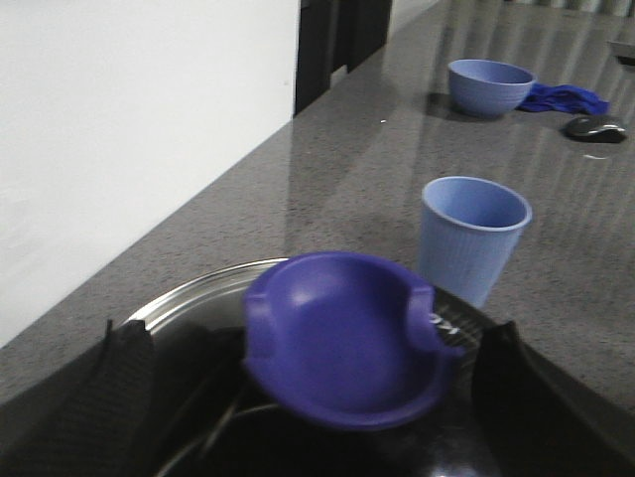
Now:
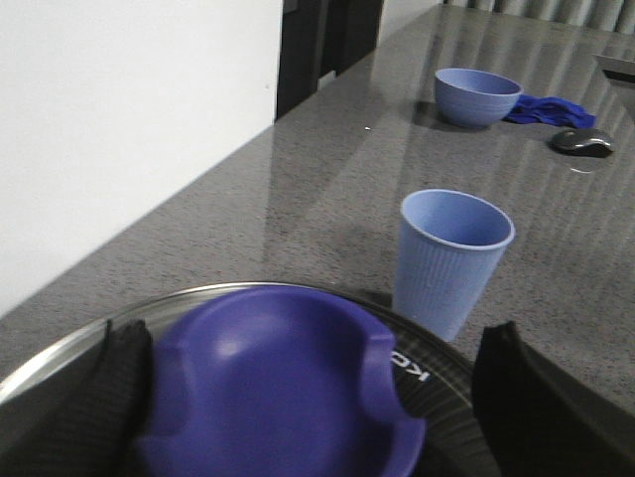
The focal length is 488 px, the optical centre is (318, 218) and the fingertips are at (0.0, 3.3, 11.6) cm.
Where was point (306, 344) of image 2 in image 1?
[361, 296]
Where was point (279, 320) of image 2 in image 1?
[337, 278]
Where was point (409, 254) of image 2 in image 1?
[431, 238]
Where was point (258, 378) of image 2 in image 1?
[323, 321]
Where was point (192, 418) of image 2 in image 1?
[278, 347]
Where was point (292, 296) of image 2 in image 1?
[346, 259]
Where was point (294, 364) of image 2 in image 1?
[350, 311]
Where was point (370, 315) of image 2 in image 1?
[412, 273]
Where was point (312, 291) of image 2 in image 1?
[361, 256]
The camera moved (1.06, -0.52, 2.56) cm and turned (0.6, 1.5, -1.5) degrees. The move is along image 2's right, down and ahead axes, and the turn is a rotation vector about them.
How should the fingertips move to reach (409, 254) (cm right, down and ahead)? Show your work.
In image 1: (431, 238)
Lens distortion: small
Without the rotation = (431, 238) rotated by (-0.6, -1.5, 1.5) degrees = (417, 246)
Disparity in x = 417 - 409 = 8 px, too small to triangulate
Estimated depth ≈ 36.9 cm
Right of the camera = (x - centre x) · depth / focal length = (409 - 318) · 36.9 / 488 = 6.9 cm
Down from the camera = (y - centre y) · depth / focal length = (254 - 218) · 36.9 / 488 = 2.7 cm
Offset = (right, down, depth) - fingertips = (6.9, 2.7, 36.9) - (0.0, 3.3, 11.6) = (6.9, -0.6, 25.3) cm
Between the fingers? no
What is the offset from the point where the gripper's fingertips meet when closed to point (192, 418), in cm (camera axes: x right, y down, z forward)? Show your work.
In image 1: (278, 347)
Lens distortion: small
Without the rotation = (278, 347) rotated by (-0.6, -1.5, 1.5) degrees = (262, 352)
Disparity in x = 262 - 192 = 70 px
Pixels from centre = 262 - 318 = -56 px
Depth = (focal length · move right - pixels from centre · move ahead) / disparity = (488 · 1.06 - (-56) · 2.56) / 70 = (517.28 - (-143.36)) / 70 = 660.64 / 70 = 9.4 cm
Right of the camera = (x - centre x) · depth / focal length = (192 - 318) · 9.4 / 488 = -2.4 cm
Down from the camera = (y - centre y) · depth / focal length = (418 - 218) · 9.4 / 488 = 3.9 cm
Offset = (right, down, depth) - fingertips = (-2.4, 3.9, 9.4) - (0.0, 3.3, 11.6) = (-2.4, 0.6, -2.2) cm
Between the fingers? maybe
